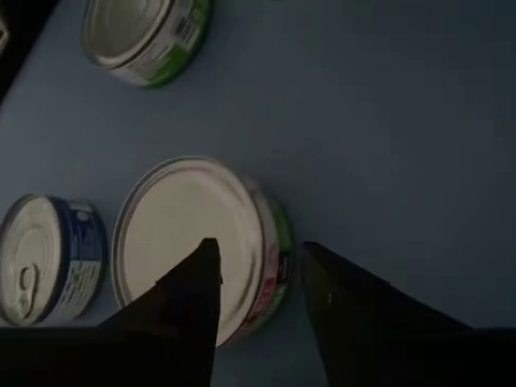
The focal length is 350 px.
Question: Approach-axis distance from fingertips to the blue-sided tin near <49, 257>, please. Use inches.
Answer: 3.4

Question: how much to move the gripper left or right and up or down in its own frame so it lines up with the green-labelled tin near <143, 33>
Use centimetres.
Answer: 6.1 to the left, then 7.4 up

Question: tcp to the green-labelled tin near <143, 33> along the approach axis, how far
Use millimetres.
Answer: 110

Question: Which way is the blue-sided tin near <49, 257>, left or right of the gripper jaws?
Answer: left

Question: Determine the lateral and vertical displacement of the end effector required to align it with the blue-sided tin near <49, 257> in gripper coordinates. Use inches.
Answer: 4.8 to the left, then 2.0 down

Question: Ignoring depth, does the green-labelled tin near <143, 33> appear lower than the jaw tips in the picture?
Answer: no

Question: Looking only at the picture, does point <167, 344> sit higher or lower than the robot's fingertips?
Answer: lower

